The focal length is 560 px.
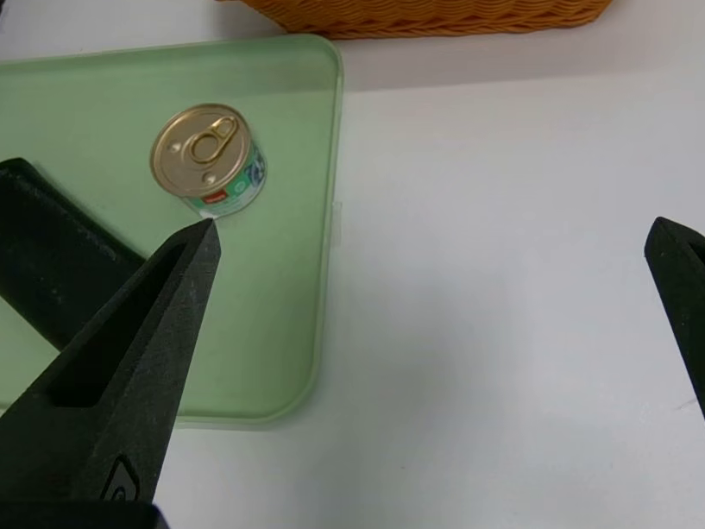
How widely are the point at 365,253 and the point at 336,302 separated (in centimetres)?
3.5

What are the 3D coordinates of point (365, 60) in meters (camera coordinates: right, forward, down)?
(0.010, 0.395, -0.144)

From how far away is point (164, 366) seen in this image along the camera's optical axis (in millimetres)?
93

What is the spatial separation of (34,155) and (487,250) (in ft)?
1.114

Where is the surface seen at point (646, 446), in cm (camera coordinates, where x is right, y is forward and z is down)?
(14.7, 27.0, 9.1)

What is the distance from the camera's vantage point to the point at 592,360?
0.291 m

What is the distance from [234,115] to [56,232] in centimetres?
13.1

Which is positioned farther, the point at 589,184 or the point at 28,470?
the point at 589,184

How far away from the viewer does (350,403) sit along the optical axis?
311 mm

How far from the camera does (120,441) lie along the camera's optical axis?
0.077 metres

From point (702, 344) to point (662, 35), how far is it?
13.28 inches

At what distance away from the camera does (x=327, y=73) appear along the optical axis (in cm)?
39.5

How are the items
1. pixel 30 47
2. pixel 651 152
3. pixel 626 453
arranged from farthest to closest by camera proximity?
pixel 30 47 > pixel 651 152 > pixel 626 453

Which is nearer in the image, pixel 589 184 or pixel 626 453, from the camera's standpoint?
pixel 626 453

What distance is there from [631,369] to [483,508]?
0.105m

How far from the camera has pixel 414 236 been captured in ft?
1.111

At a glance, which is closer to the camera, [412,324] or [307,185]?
[412,324]

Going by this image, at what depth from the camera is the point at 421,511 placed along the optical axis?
0.929 feet

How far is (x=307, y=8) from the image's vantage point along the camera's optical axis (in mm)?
355

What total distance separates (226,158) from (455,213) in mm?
144

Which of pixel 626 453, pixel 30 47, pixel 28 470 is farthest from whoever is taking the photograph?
pixel 30 47

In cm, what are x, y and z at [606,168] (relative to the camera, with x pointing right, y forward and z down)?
(15.3, 32.8, -5.8)

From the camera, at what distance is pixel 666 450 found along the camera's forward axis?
0.268 metres
